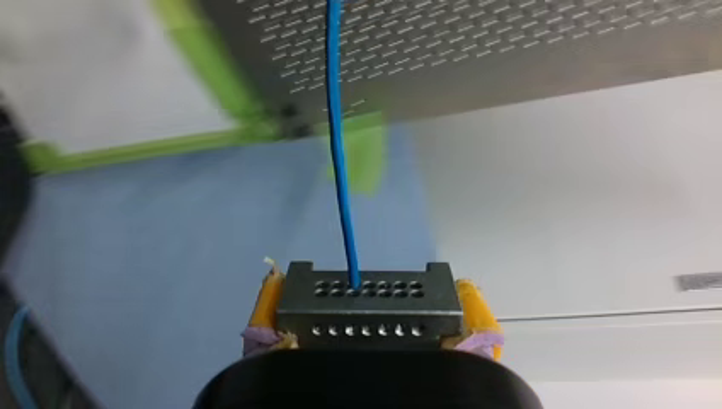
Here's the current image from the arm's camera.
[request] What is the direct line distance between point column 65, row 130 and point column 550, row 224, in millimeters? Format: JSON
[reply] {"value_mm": 662}
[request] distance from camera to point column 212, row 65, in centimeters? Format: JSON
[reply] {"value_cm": 49}
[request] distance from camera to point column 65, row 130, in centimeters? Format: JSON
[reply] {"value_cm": 59}
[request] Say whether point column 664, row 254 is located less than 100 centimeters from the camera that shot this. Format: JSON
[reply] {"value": true}
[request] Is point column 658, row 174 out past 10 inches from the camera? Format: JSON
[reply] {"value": true}
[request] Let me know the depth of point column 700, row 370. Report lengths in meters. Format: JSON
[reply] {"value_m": 0.92}
